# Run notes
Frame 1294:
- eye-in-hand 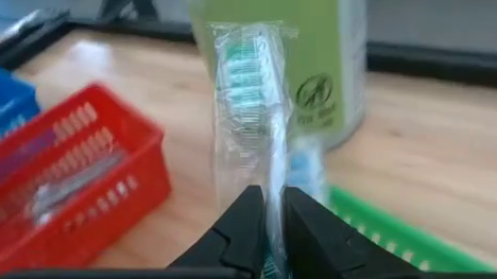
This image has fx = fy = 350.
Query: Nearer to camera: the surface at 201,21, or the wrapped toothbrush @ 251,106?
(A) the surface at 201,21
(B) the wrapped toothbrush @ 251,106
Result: B
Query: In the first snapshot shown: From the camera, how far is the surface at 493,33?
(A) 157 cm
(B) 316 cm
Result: A
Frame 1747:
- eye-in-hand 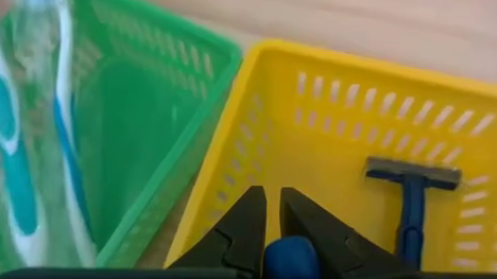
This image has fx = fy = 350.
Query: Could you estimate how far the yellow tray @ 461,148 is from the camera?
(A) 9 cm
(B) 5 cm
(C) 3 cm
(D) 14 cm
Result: D
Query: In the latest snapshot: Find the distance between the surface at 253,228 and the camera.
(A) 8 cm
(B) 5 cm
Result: A
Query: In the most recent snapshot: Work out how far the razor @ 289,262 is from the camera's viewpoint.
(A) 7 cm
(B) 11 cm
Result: A
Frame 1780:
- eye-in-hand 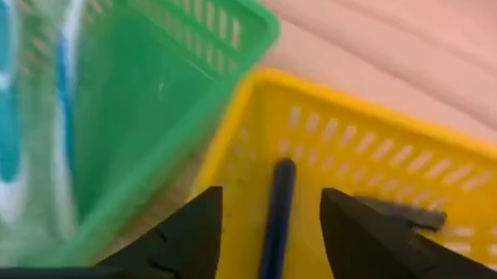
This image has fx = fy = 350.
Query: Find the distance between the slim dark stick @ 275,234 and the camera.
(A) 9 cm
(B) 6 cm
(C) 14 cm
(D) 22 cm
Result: C
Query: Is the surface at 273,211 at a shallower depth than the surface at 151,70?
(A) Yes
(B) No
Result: A
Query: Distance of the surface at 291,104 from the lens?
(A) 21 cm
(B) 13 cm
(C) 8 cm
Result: B
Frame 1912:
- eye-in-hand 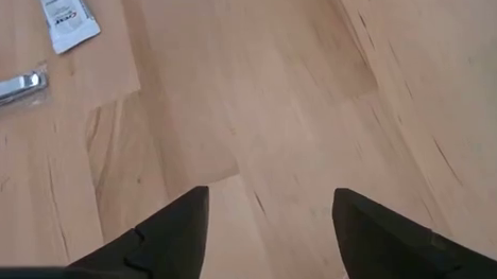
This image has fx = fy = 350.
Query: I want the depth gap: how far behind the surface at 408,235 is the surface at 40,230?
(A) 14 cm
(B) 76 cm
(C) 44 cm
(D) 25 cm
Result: A
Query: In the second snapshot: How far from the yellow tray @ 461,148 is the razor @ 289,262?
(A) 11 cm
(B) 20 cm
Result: A
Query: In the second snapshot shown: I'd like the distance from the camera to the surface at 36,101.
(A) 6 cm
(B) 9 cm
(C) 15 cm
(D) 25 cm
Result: C
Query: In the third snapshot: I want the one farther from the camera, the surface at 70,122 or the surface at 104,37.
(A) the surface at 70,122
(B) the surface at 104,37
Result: B
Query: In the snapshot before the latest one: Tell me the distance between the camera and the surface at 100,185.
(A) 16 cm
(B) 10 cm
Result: A
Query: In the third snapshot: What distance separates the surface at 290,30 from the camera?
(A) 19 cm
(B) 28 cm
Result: A
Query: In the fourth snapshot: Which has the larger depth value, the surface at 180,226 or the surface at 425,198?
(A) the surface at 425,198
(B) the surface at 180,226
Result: A
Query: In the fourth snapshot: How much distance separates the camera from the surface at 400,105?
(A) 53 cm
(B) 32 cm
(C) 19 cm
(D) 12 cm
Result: C
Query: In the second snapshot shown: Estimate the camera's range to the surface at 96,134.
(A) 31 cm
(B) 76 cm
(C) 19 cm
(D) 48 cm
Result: C
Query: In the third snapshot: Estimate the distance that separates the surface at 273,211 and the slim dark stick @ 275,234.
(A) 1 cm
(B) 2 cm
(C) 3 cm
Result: A
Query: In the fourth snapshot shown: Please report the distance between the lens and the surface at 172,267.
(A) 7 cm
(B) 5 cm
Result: A
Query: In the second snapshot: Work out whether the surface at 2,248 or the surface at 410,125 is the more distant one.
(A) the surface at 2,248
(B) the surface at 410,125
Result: A
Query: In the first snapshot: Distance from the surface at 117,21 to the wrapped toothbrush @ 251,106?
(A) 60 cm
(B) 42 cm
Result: B
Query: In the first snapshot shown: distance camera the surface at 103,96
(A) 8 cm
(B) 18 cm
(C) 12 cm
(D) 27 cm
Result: D
